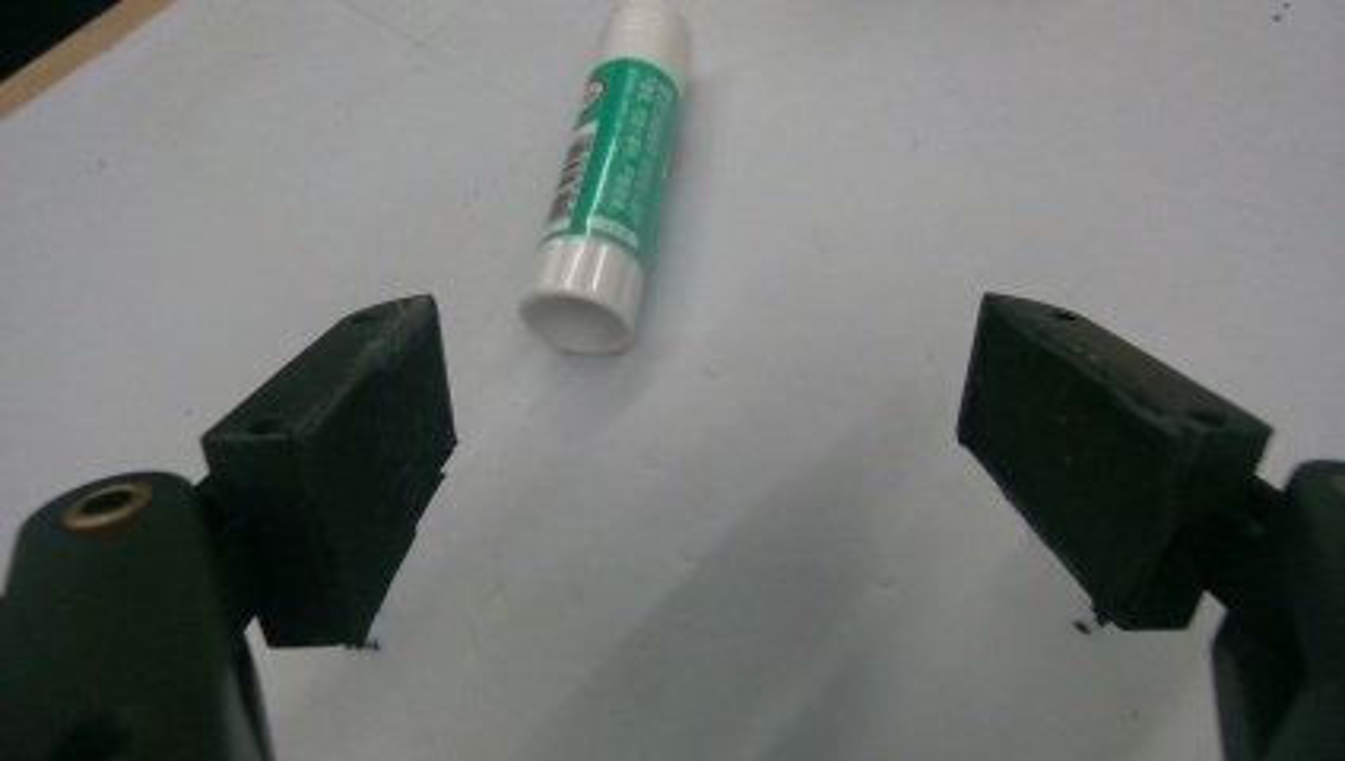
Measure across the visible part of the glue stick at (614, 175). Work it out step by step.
Real size: about 2.4 cm
Edges: (561, 164), (663, 186)
Size in pixels = sqrt((663 - 561)^2 + (186 - 164)^2) = 104 px
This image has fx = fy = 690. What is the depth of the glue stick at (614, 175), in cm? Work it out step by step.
Depth = focal length * real size / size in pixels = 690 * 2.4 / 104 = 15.9 cm
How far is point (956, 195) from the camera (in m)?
0.159
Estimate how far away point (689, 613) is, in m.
0.128
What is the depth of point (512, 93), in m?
0.217
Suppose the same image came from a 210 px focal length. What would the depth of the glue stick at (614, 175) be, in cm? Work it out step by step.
Depth = focal length * real size / size in pixels = 210 * 2.4 / 104 = 4.8 cm
